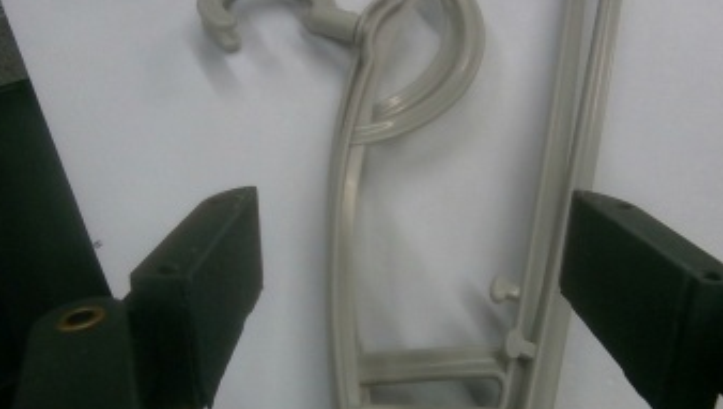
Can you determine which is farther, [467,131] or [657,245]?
[467,131]

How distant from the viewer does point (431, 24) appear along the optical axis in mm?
246

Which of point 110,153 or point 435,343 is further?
point 110,153

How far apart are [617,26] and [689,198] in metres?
0.104

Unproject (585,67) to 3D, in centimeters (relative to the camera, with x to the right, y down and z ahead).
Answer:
(11.7, -7.2, 23.7)

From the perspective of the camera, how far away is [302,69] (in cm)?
23.0

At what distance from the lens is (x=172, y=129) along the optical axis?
21.2cm

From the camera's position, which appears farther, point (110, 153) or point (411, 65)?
point (411, 65)

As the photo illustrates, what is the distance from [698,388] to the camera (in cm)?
7.1

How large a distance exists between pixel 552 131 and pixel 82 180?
0.211 m

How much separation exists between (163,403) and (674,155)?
9.27 inches

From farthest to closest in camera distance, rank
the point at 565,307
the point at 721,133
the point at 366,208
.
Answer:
the point at 721,133, the point at 366,208, the point at 565,307

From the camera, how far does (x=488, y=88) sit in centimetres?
22.9

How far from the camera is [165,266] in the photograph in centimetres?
7.0

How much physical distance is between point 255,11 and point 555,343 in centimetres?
21.2

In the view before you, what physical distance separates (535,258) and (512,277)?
16mm

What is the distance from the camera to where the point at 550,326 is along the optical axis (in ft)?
0.530

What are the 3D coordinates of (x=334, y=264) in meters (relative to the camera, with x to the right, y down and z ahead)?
(-0.010, 0.023, 0.183)

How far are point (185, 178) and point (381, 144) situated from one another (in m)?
0.088

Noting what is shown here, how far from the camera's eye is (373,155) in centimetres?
21.1

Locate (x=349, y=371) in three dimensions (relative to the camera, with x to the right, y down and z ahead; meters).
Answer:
(-0.004, 0.058, 0.163)

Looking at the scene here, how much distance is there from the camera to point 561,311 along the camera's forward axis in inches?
6.51

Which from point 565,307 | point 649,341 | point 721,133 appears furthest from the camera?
point 721,133
